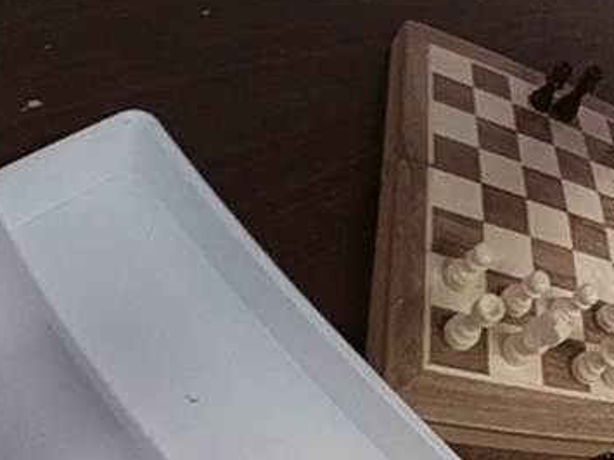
The camera sees pixel (49, 232) at a depth of 25.6 cm.
The range from the camera to pixel (95, 279) is 25.2 cm.
The distance separating pixel (134, 261) and pixel (516, 457) is roughly 20.5 cm.
